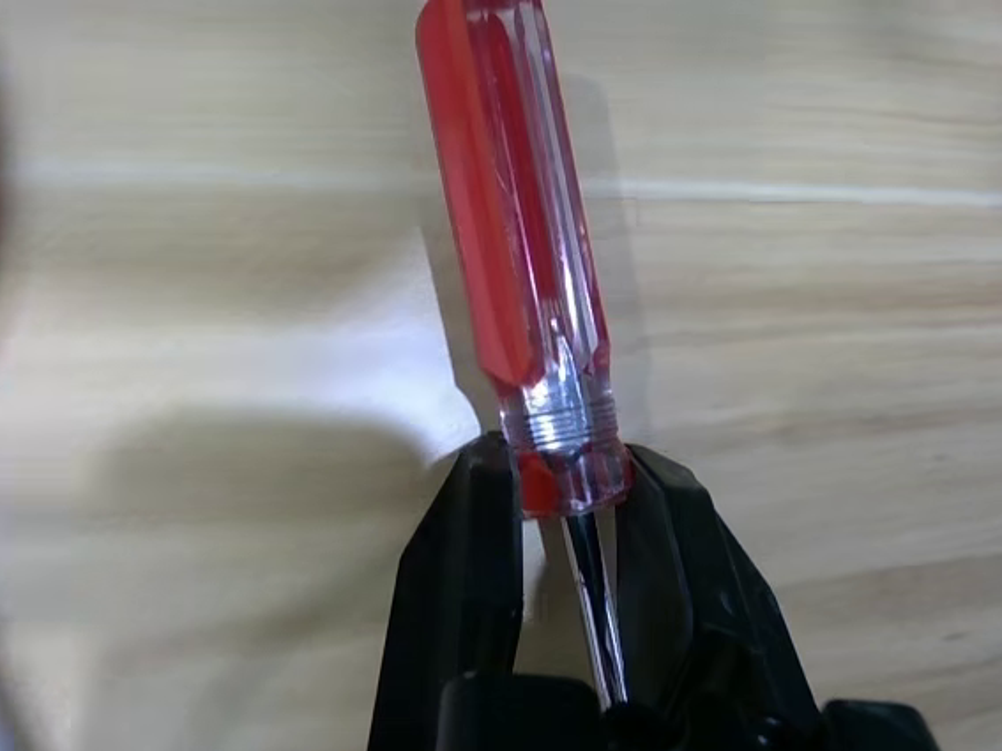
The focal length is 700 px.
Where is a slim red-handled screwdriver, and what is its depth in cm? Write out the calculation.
Location: (513, 195)
Edge pixels: (479, 361), (607, 335)
Size in pixels = √((607 − 479)² + (361 − 335)²) = 131 px
Actual size ≈ 2.0 cm
Depth = focal length × actual size / size in pixels = 700 × 2.0 / 131 = 10.7 cm
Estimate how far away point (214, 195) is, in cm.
12.7
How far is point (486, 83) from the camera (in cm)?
10.2
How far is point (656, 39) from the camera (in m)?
0.146
